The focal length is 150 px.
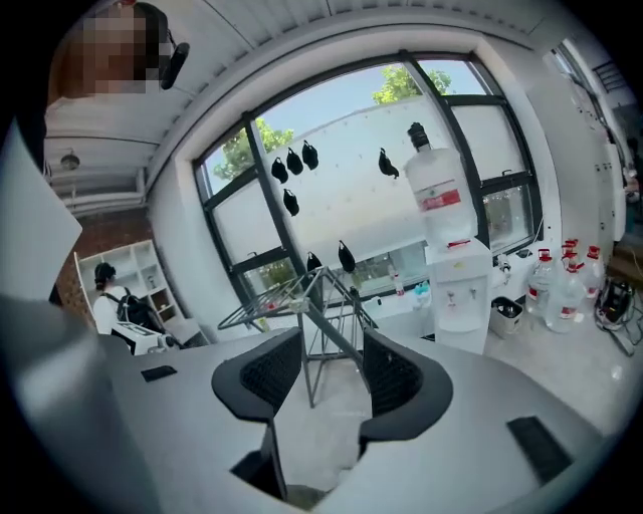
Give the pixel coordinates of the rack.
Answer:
(300, 298)

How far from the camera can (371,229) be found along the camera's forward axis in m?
1.245

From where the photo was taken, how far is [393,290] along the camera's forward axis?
126.9cm

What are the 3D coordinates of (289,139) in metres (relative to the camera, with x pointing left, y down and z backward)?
(0.367, -1.077, -1.171)

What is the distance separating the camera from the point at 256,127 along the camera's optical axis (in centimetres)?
117.4

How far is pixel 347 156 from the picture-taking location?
1.121 metres

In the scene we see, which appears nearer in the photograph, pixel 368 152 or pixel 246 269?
pixel 368 152

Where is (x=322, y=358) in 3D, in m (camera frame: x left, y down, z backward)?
(0.071, 0.954, -1.241)

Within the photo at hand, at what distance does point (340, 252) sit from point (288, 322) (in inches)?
35.17

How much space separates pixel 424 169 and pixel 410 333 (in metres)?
1.123

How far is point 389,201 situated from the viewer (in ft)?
3.784

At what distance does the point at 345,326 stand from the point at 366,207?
1.000 metres

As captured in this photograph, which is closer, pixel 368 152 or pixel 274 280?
pixel 368 152

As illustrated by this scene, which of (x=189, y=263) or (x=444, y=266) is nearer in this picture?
(x=444, y=266)

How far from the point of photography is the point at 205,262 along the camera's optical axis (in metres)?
1.373

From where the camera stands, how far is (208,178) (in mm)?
1441

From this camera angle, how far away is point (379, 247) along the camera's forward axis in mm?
1272

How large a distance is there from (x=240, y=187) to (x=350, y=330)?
1.696 m
